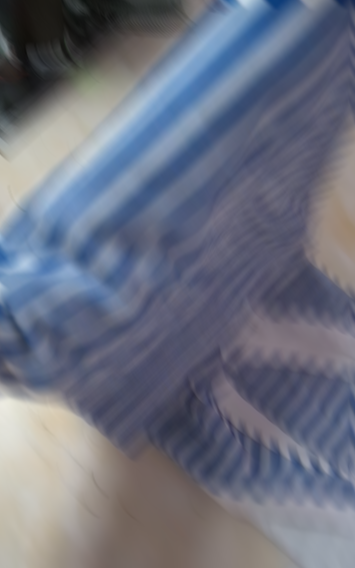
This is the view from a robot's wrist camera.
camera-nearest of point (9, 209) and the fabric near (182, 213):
the fabric near (182, 213)
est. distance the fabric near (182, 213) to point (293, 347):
18.3 centimeters
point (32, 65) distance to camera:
37.6 centimeters
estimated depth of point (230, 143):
8.5 centimeters
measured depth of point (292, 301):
25.8 centimeters
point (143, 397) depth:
16.6 centimeters
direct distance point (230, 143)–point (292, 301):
19.1 centimeters
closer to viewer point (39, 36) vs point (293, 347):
point (293, 347)
